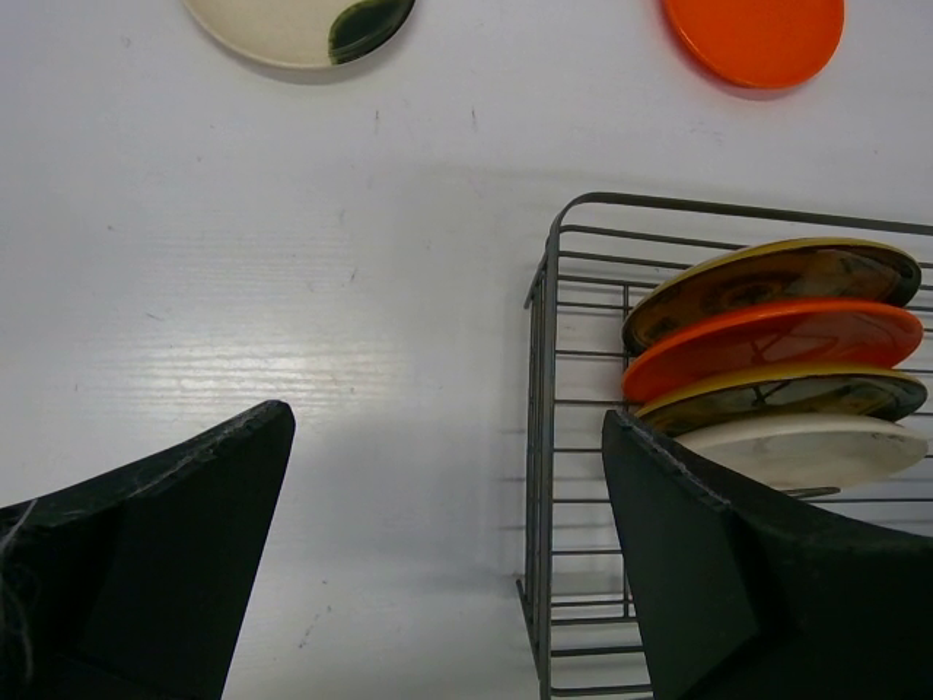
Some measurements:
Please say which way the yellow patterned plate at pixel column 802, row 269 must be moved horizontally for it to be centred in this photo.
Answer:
Left
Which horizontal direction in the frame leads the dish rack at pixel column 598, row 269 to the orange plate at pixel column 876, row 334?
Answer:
Right
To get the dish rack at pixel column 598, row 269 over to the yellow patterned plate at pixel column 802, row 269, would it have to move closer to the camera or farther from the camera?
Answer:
Closer
